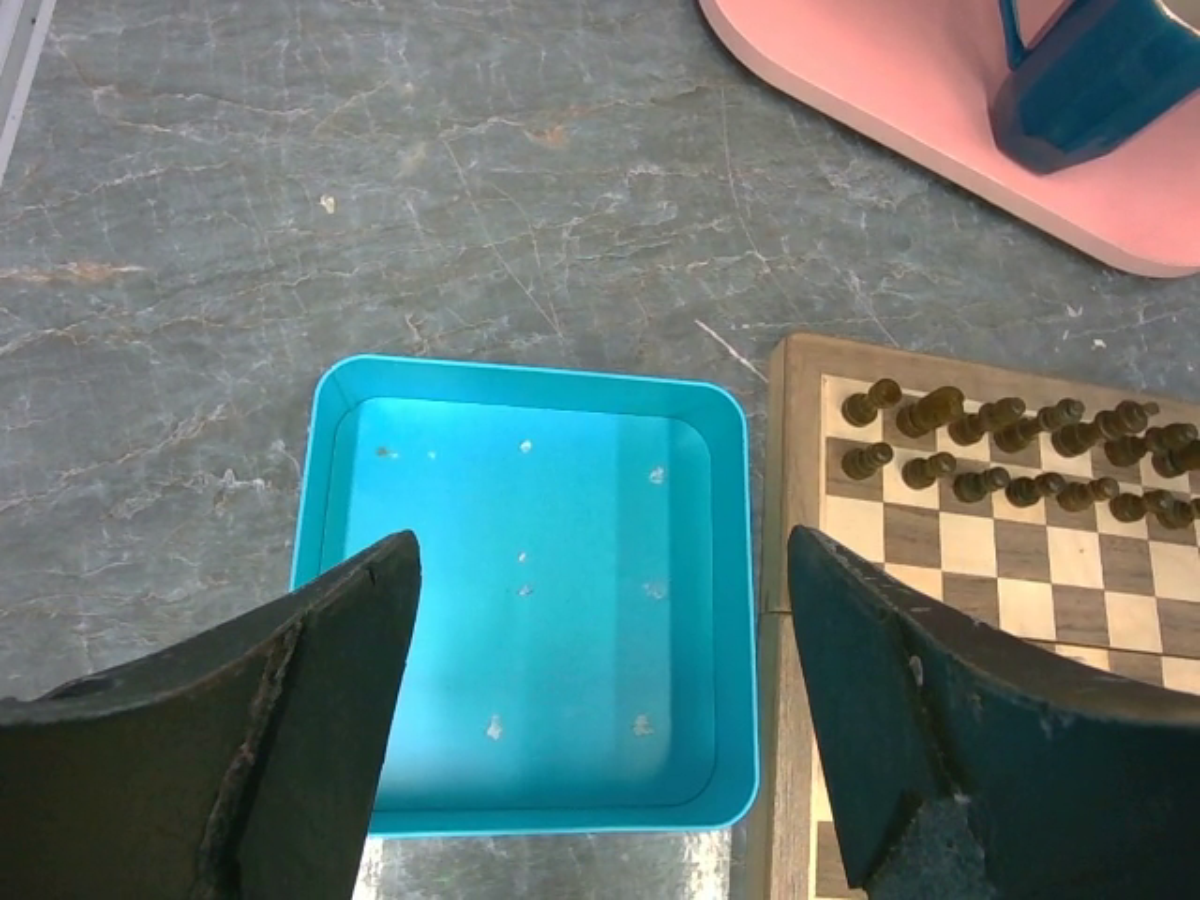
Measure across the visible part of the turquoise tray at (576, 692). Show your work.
True size ~ 19.0 cm
Edge pixels: (518, 368), (529, 831)
Size in the image = sqrt((529 - 518)**2 + (831 - 368)**2) = 463 px
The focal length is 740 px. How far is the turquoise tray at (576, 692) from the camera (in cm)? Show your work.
Distance = focal length * true size / size in the image = 740 * 19.0 / 463 = 30.4 cm
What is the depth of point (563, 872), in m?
0.316
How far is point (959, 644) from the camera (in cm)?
8.6
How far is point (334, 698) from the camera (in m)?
0.104
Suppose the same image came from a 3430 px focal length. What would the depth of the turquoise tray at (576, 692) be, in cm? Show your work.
Distance = focal length * true size / size in the image = 3430 * 19.0 / 463 = 140.8 cm
